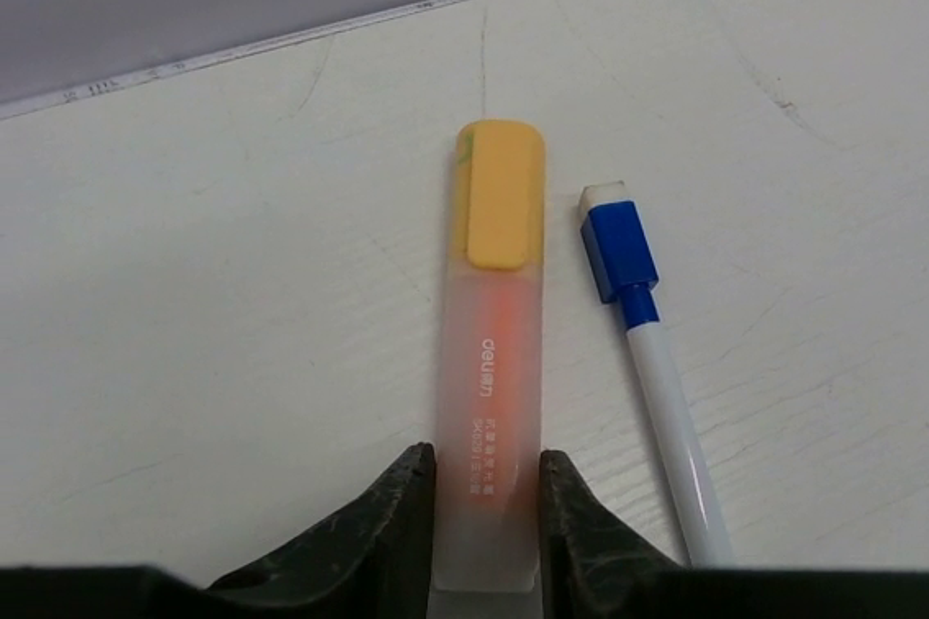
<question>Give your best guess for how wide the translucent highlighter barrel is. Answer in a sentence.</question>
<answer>I'd say 2.5 cm.</answer>
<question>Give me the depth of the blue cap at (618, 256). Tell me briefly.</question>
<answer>About 16.0 cm from the camera.</answer>
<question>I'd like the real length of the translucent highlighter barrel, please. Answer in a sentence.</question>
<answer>I'd guess 11.5 cm.</answer>
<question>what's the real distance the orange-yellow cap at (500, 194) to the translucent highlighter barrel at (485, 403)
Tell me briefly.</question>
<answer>~5.2 cm</answer>
